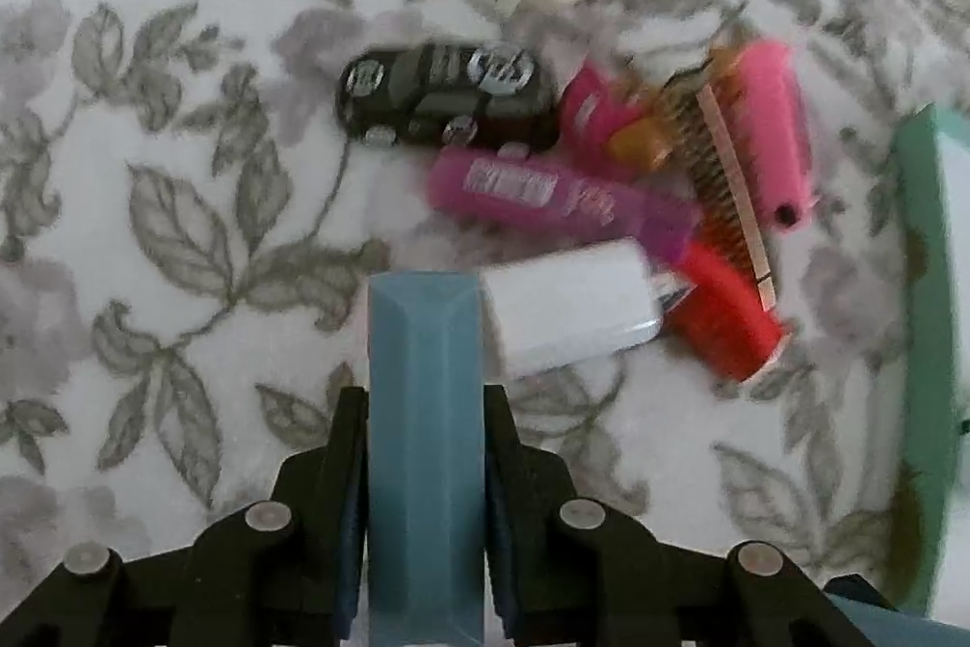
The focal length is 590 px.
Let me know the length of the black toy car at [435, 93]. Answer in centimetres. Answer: 7.0 centimetres
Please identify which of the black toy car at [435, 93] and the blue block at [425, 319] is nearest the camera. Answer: The blue block
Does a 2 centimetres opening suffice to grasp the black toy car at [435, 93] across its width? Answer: No
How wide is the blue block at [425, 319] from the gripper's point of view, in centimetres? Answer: 1.9 centimetres
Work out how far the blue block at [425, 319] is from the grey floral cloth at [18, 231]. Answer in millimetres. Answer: 165 millimetres
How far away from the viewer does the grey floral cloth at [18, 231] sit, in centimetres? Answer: 17.8 centimetres
